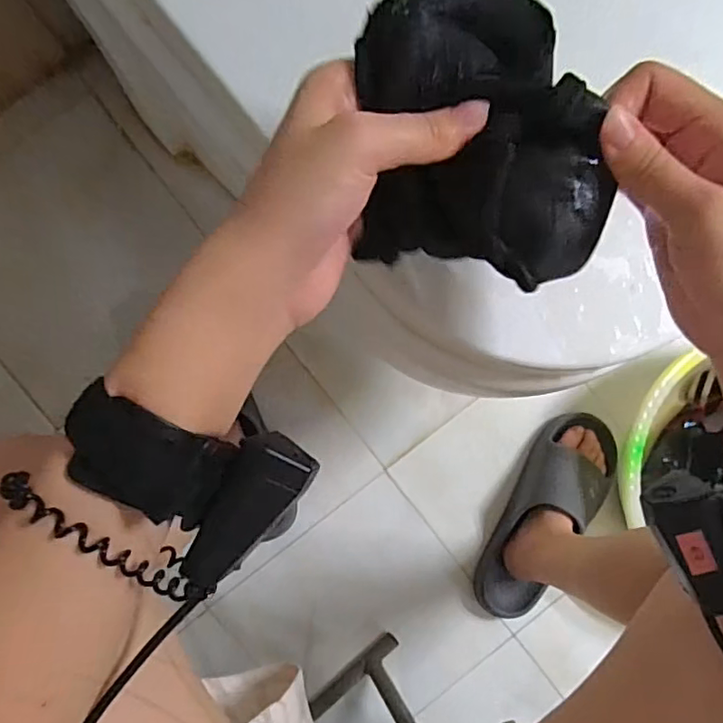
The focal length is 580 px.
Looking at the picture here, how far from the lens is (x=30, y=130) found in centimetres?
73.2

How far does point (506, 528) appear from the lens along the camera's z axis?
723 mm

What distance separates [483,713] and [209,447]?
69.7cm

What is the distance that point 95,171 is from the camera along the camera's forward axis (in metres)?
0.74

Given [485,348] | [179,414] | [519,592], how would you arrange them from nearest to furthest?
[179,414], [485,348], [519,592]

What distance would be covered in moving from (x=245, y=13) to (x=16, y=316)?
552 mm

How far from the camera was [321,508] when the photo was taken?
2.483ft

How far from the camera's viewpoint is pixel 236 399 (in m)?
0.26

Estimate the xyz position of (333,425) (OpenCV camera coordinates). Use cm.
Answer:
(-3.3, 8.9, 76.9)

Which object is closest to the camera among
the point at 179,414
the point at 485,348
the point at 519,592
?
the point at 179,414

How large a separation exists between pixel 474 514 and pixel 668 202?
0.60 meters

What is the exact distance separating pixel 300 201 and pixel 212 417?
3.66 inches

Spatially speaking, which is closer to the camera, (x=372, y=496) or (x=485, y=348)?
(x=485, y=348)

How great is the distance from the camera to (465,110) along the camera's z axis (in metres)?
0.23

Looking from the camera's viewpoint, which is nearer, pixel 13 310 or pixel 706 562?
pixel 706 562

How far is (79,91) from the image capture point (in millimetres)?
722

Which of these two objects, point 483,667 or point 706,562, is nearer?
point 706,562

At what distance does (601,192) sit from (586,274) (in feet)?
0.46

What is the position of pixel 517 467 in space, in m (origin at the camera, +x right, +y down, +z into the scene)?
(0.214, 0.147, 0.758)

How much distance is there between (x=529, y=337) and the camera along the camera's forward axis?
14.59 inches

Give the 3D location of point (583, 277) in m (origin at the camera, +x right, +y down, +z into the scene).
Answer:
(0.141, -0.051, 0.364)

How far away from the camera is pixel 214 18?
37.6 cm

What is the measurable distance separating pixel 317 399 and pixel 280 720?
420 millimetres
